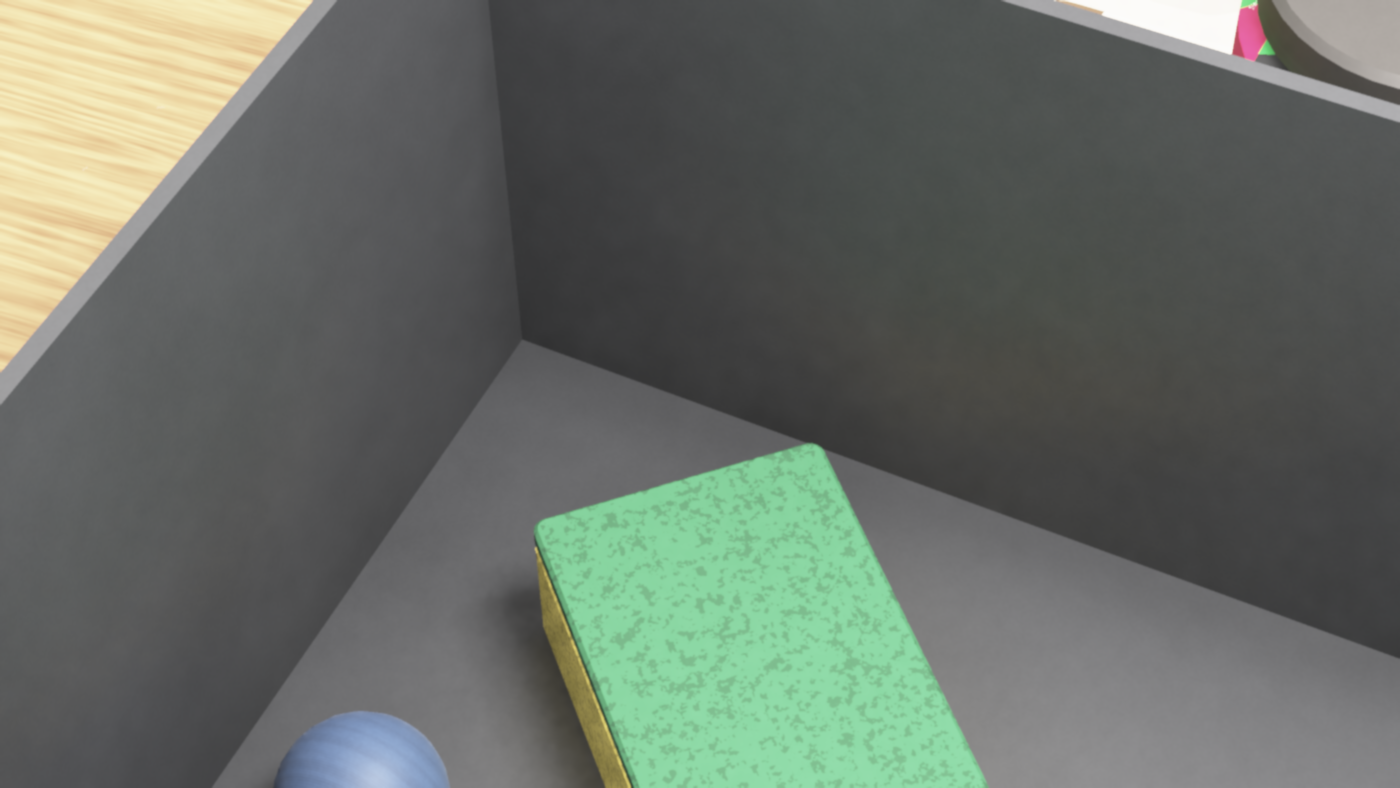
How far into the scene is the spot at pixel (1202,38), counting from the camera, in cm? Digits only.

195.6

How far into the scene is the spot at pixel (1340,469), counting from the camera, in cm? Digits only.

63.2

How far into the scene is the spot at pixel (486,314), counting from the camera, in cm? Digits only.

71.1

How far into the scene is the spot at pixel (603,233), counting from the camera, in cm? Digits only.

69.2

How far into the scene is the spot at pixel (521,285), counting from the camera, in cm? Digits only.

72.3

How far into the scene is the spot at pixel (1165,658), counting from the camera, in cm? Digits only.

67.2

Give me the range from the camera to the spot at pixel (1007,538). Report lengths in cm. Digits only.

69.5

